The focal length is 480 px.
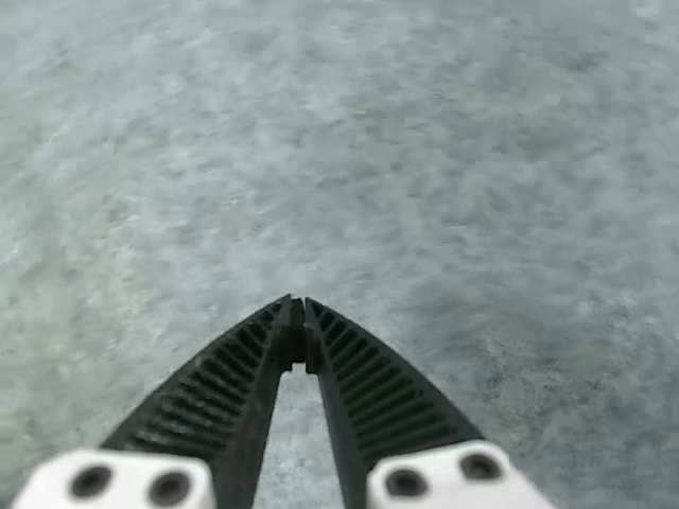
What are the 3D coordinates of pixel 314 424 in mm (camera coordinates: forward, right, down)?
(159, -6, 58)

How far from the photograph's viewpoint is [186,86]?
166 millimetres

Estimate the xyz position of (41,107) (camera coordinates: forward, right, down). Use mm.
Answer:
(170, -103, -49)

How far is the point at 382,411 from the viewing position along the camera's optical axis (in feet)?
0.302

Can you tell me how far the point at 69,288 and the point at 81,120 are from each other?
2.32 inches

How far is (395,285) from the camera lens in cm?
15.9

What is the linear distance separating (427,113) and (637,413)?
0.117m

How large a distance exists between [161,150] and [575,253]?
0.466ft

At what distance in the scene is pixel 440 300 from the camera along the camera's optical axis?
6.24 inches

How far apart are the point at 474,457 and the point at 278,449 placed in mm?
98

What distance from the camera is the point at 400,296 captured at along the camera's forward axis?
0.522 feet

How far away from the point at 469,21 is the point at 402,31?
2.2 cm

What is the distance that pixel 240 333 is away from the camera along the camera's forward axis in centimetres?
11.3

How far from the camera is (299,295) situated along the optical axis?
16.1cm

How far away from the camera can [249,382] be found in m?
0.099

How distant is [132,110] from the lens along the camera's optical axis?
16.8 centimetres

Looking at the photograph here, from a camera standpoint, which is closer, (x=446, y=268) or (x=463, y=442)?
(x=463, y=442)

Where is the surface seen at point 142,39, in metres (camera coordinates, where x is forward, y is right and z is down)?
(0.168, -0.066, -0.072)

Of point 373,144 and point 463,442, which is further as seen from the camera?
point 373,144

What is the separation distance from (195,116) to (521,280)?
122 millimetres

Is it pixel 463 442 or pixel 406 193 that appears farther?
pixel 406 193
